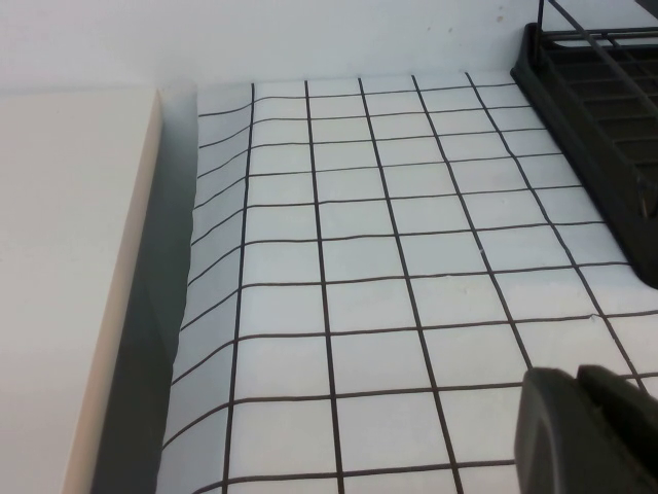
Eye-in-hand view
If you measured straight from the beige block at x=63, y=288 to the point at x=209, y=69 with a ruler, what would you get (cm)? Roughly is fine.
25 cm.
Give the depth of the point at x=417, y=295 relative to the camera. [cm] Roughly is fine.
32 cm.
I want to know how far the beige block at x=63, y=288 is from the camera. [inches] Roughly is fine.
13 in.
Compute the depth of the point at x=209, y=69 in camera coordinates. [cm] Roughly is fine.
51 cm.
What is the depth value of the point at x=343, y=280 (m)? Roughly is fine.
0.33 m.
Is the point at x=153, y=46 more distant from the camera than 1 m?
No.
